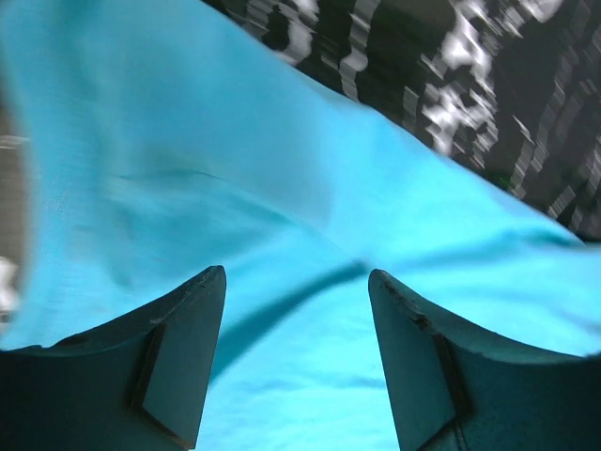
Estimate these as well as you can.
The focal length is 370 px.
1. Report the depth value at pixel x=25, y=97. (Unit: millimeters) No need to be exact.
About 136 millimeters from the camera.
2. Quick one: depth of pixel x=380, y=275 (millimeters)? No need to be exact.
Pixel x=380, y=275 sits about 136 millimeters away.
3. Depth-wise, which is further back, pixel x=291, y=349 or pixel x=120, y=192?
Pixel x=291, y=349 is further.
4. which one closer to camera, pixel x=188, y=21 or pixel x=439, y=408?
That's pixel x=439, y=408.
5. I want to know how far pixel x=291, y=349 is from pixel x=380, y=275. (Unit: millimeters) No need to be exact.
Somewhere around 118 millimeters.
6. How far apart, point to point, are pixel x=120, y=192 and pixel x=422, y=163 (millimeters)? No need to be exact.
Close to 155 millimeters.
